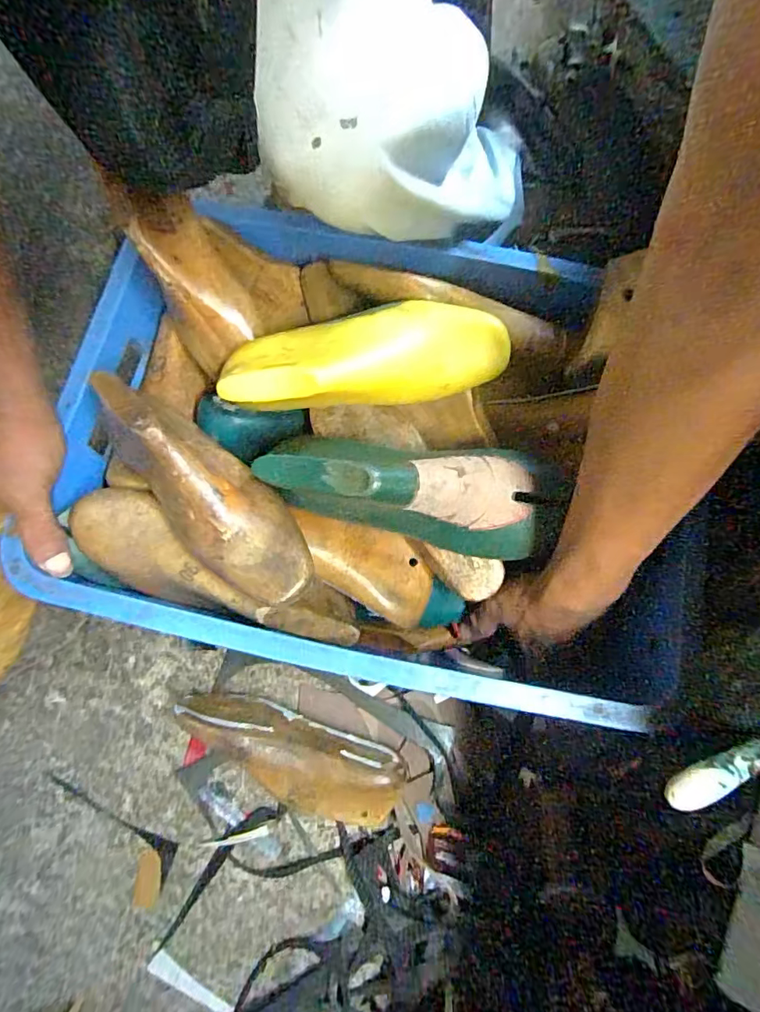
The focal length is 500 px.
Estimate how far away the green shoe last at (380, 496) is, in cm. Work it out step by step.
Edges: (251, 468), (535, 489)
Physical span ≈ 22.0 cm
Span in the image = sqrt((535 - 251)^2 + (489 - 468)^2) = 285 px
Depth = focal length * physical span / span in the image = 500 * 22.0 / 285 = 38.6 cm
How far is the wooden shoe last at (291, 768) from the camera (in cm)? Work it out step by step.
Edges: (175, 713), (399, 801)
Physical span ≈ 26.2 cm
Span in the image = sqrt((399 - 175)^2 + (801 - 713)^2) = 241 px
Depth = focal length * physical span / span in the image = 500 * 26.2 / 241 = 54.4 cm
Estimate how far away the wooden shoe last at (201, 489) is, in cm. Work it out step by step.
Edges: (91, 383), (310, 581)
Physical span ≈ 22.3 cm
Span in the image = sqrt((310 - 91)^2 + (581 - 383)^2) = 295 px
Depth = focal length * physical span / span in the image = 500 * 22.3 / 295 = 37.8 cm
